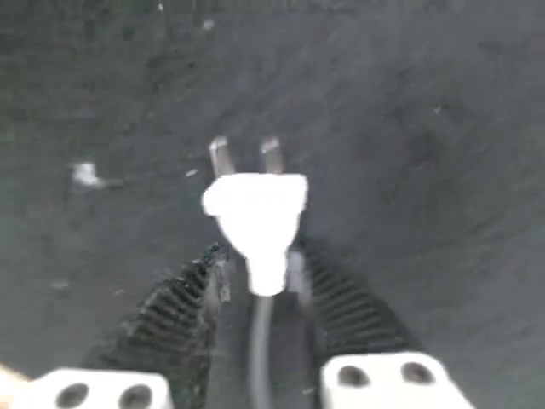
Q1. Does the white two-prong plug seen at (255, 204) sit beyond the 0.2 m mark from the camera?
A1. no

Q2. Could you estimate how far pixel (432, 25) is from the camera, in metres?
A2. 0.101 m

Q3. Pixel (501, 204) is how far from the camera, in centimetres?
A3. 12.5 cm

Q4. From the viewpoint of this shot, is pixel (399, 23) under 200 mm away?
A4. yes

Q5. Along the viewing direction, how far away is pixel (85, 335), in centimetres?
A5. 11.9 cm

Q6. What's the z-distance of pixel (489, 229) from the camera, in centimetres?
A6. 12.8 cm

